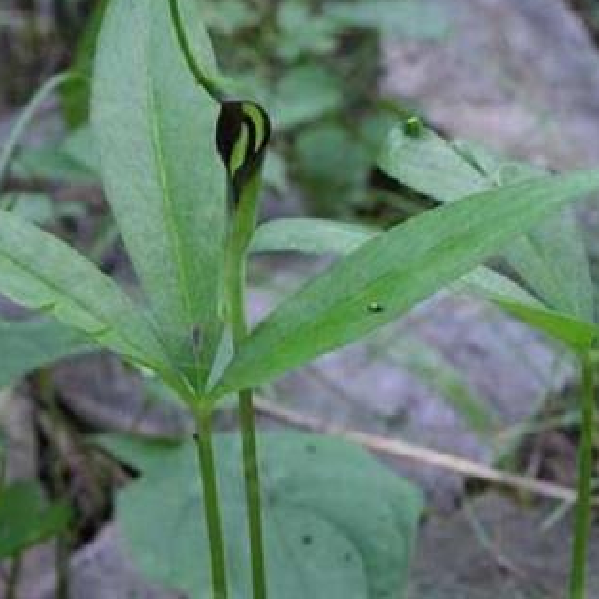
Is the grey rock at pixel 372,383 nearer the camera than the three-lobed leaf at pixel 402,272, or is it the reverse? The three-lobed leaf is nearer the lens.
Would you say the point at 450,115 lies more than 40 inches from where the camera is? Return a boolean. true
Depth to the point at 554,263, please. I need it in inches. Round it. The point at 554,263 sits about 27 inches away.
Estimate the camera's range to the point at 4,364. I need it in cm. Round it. The camera is 82 centimeters from the point at 4,364.
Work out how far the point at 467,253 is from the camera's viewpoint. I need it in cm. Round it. The camera is 61 centimeters from the point at 467,253.
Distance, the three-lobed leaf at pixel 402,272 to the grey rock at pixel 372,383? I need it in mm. 381 millimeters or so.
